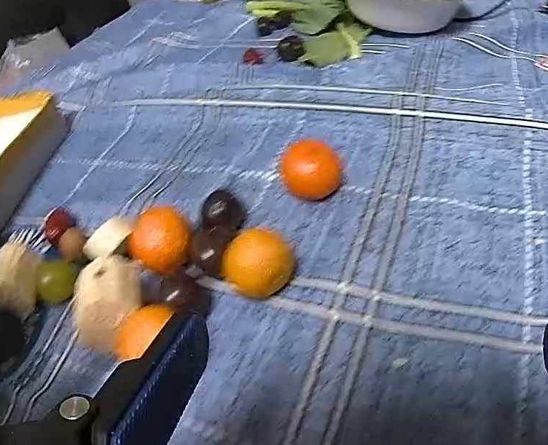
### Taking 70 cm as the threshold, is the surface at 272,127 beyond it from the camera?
no

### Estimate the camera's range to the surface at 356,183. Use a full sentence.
The depth of the surface at 356,183 is 26.1 cm.

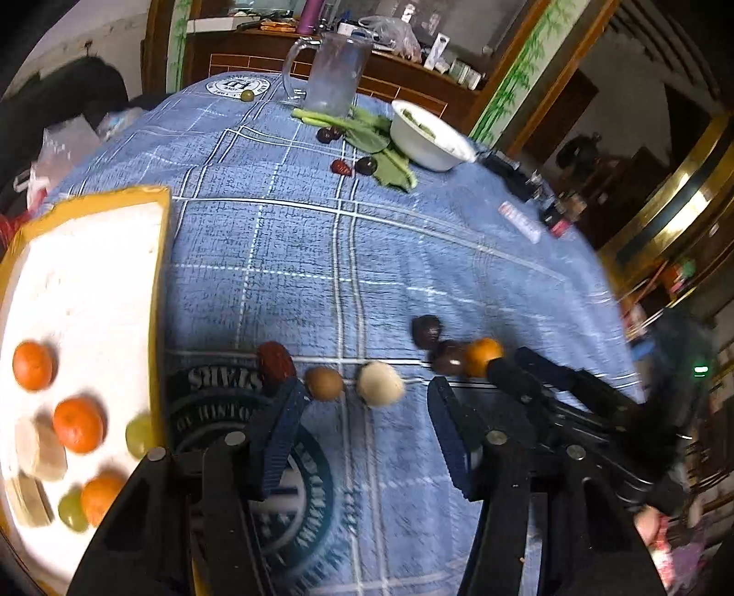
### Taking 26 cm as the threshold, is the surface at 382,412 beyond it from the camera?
no

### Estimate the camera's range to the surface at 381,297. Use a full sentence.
The depth of the surface at 381,297 is 22.3 cm.

